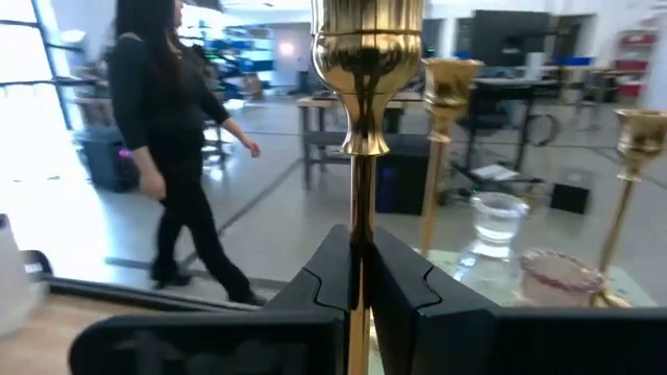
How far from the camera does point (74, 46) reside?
3935mm

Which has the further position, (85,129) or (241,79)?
(241,79)

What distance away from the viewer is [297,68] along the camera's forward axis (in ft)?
15.608

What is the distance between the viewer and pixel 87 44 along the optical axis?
398.3 centimetres

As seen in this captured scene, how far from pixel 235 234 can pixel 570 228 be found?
2406 mm

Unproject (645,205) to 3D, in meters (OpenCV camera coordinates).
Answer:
(2.519, 0.165, 2.698)

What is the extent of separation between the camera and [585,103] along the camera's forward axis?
4556 mm

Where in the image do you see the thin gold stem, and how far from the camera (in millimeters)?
(360,188), 89 millimeters

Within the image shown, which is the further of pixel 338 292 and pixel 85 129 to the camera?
pixel 85 129

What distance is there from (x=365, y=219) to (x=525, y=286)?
148mm

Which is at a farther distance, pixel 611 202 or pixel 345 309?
pixel 611 202

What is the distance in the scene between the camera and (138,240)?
7.838 ft

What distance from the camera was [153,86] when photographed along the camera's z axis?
1150 mm

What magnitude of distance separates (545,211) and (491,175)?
555 mm

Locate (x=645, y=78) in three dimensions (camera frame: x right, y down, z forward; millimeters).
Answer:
(4096, -1389, 4393)

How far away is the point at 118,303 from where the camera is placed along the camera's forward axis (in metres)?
0.508

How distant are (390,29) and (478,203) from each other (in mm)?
224

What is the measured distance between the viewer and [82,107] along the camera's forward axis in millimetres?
3631
